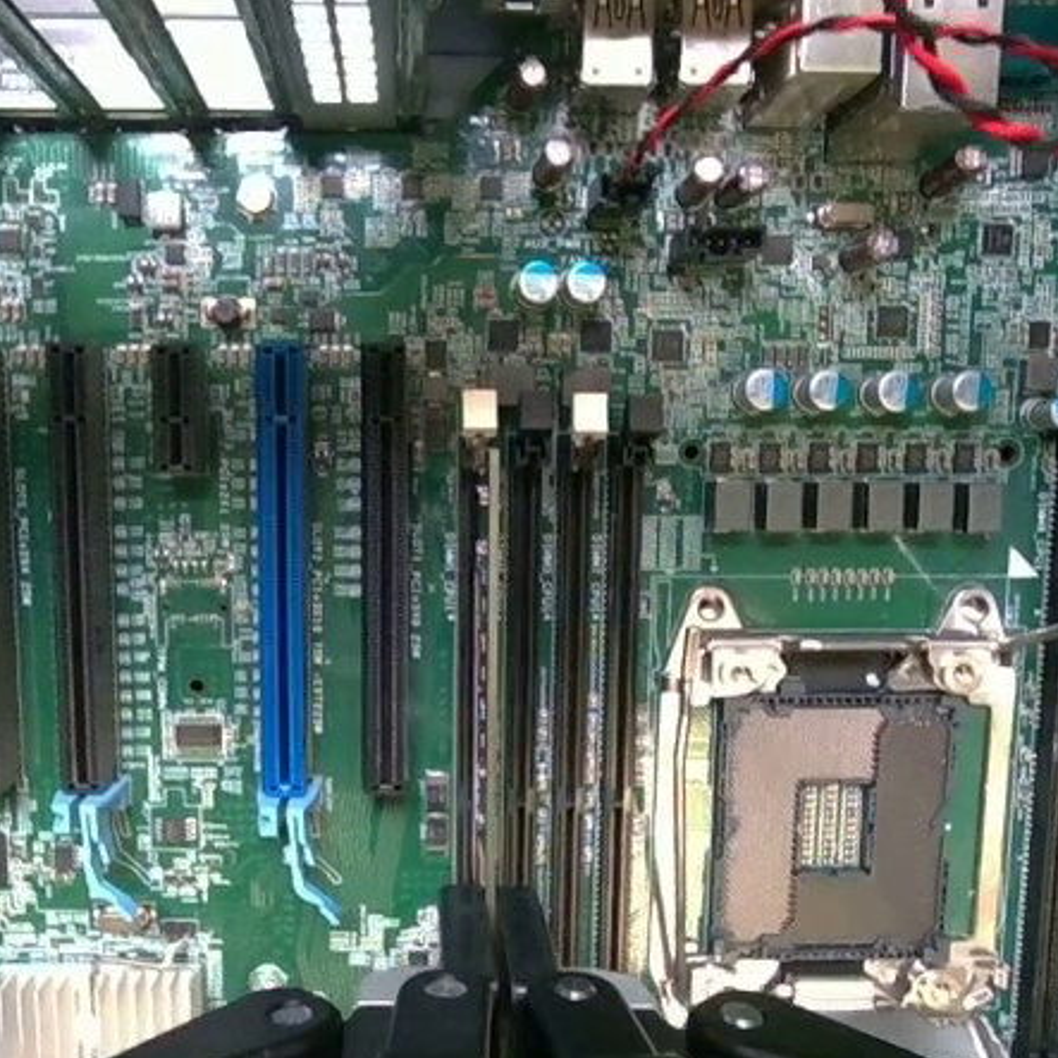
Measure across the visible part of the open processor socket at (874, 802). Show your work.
Actual size: about 7.9 cm
Opposite edges: (649, 800), (1007, 804)
Size in the image = sqrt((1007 - 649)^2 + (804 - 800)^2) = 358 px
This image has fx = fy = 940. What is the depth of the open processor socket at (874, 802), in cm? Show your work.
Depth = focal length * actual size / size in the image = 940 * 7.9 / 358 = 20.7 cm
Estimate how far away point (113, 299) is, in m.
0.19
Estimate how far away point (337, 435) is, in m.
0.19
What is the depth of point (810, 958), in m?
0.20
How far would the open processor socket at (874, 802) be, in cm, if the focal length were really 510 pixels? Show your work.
Depth = focal length * actual size / size in the image = 510 * 7.9 / 358 = 11.3 cm
